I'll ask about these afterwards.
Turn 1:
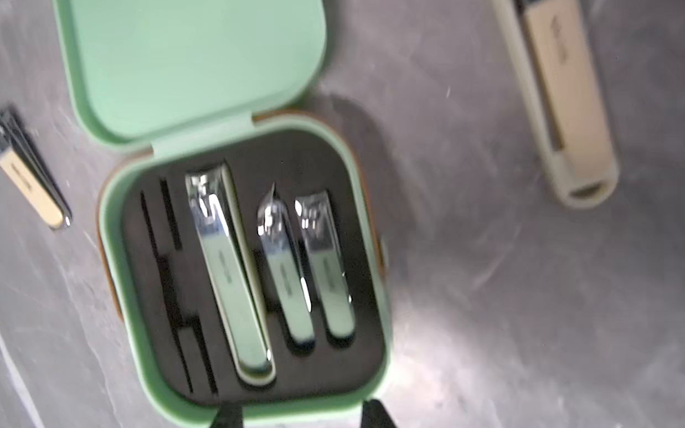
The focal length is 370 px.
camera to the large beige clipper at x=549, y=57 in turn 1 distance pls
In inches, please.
5.2
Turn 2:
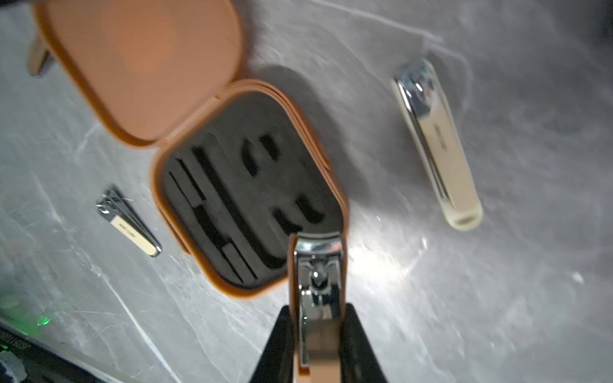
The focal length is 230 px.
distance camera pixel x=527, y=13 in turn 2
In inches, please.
4.3
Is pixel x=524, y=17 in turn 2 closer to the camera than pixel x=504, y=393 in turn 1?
yes
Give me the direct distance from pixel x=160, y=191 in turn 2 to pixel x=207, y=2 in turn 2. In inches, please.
4.1
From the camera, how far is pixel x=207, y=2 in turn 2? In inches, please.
4.4
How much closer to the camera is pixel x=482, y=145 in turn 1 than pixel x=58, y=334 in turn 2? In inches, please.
3.2
